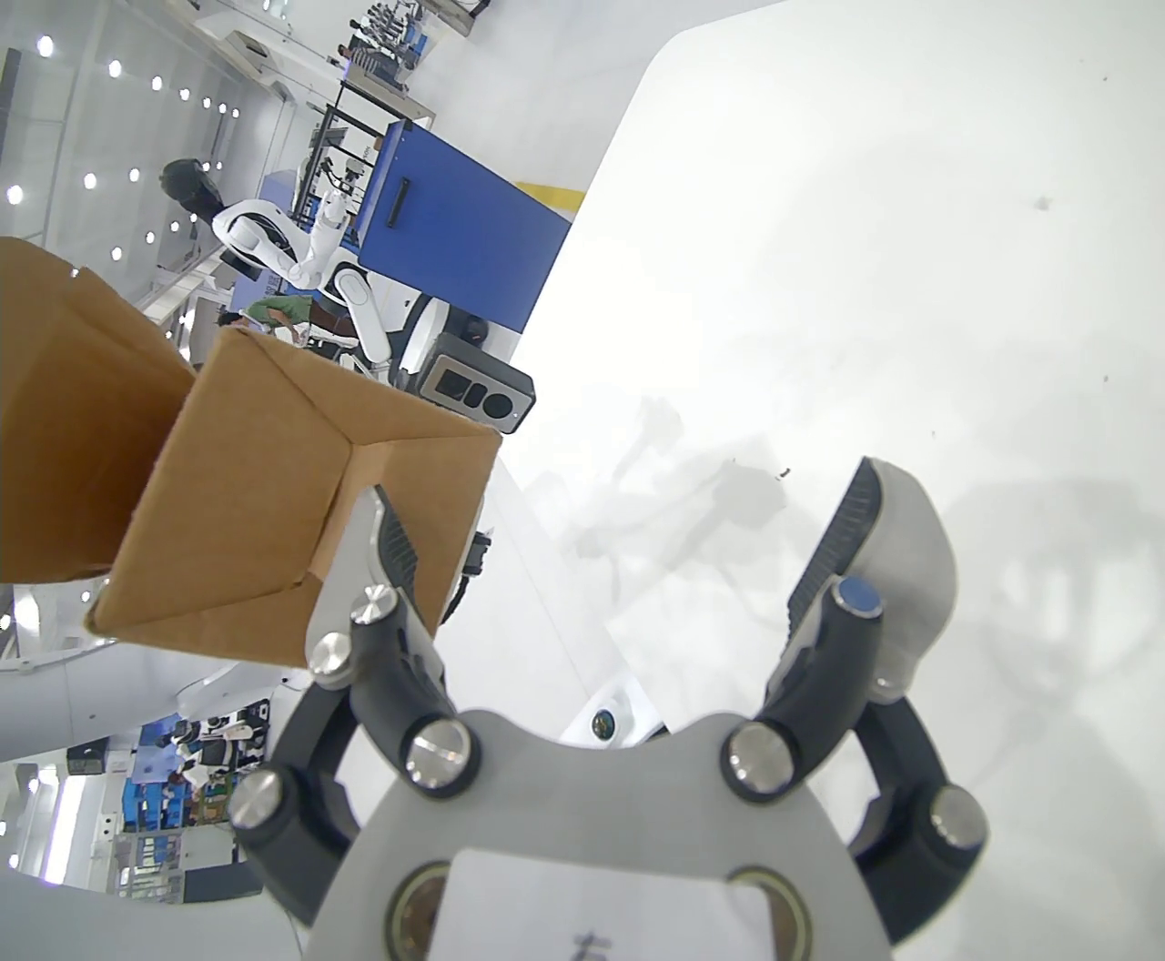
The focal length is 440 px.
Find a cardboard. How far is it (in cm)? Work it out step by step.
Pixel: (268, 455)
Edge pixels: (247, 659), (365, 378)
Span in the image = sqrt((365 - 247)^2 + (659 - 378)^2) = 305 px
Actual span: about 8.5 cm
Depth = focal length * actual span / span in the image = 440 * 8.5 / 305 = 12.3 cm
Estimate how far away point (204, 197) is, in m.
1.881
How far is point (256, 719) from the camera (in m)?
4.920
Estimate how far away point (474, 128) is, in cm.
366.2
